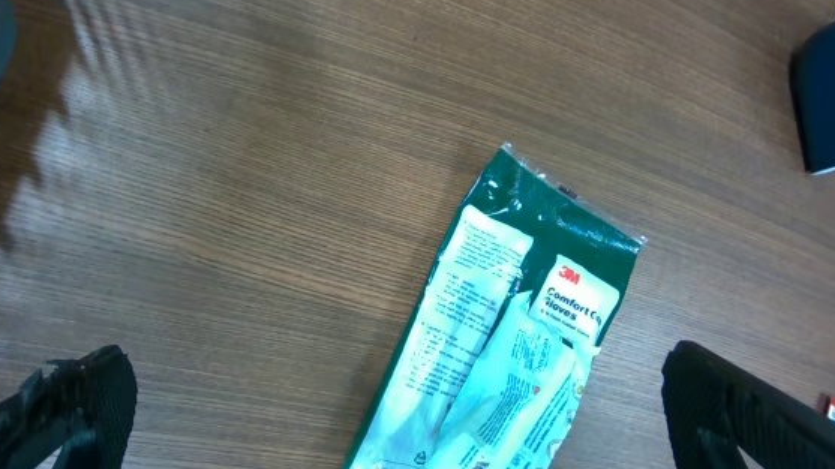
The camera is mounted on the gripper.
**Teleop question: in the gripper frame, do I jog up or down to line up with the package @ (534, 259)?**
Down.

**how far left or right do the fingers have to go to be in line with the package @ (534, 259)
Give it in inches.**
Right: 3 in.

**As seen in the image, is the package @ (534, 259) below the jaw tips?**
No.

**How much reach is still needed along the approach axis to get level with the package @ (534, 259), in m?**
0.19 m.

